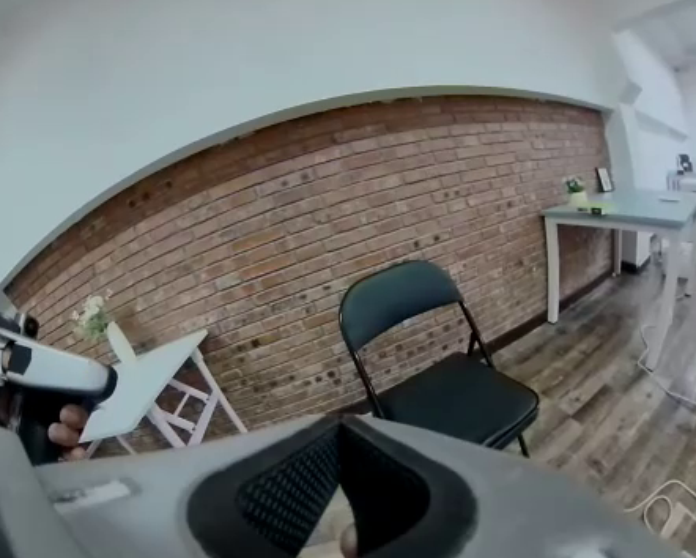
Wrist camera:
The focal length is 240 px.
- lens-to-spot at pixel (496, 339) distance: 1297 mm
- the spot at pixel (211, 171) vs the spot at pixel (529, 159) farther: the spot at pixel (529, 159)
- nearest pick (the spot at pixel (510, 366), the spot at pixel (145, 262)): the spot at pixel (145, 262)
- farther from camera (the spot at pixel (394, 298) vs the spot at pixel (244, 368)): the spot at pixel (244, 368)
